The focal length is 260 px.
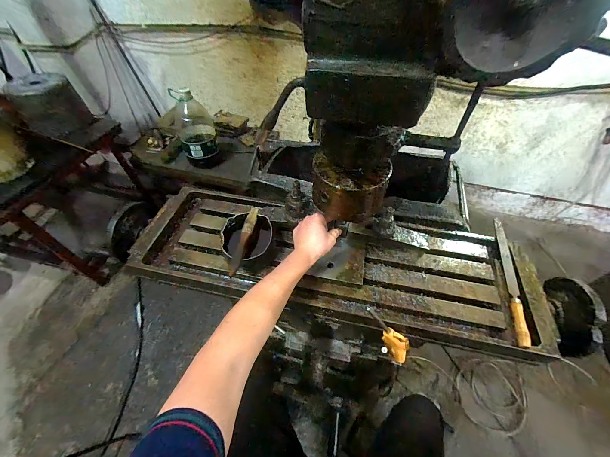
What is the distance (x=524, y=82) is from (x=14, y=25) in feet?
9.19

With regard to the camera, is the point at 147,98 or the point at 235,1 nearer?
the point at 235,1

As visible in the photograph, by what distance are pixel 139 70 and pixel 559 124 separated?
2457mm

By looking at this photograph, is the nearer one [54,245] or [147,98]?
[54,245]

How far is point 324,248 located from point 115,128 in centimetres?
189.9

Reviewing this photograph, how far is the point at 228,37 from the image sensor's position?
1427 millimetres

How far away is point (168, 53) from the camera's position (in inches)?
66.05

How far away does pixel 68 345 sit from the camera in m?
1.23

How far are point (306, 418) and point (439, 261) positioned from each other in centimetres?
42.7

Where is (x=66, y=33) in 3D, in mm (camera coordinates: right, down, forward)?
(-1463, -1197, 1589)

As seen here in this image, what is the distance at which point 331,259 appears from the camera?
51.6 centimetres

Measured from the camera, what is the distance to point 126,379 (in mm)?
1168

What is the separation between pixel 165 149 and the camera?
155.5 centimetres

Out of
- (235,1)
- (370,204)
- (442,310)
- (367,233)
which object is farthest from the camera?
(235,1)

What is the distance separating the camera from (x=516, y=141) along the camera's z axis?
1426 millimetres

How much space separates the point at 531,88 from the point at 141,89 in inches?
90.21

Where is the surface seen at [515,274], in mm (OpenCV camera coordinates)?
(410, 90, 506)

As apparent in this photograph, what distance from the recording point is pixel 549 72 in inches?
46.33

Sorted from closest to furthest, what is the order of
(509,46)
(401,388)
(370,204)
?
(509,46)
(370,204)
(401,388)

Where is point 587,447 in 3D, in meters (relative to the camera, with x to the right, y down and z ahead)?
(1.210, 0.938, 1.111)

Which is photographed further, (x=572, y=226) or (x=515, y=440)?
(x=572, y=226)

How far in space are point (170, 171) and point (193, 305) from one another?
861mm

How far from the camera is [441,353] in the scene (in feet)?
4.04
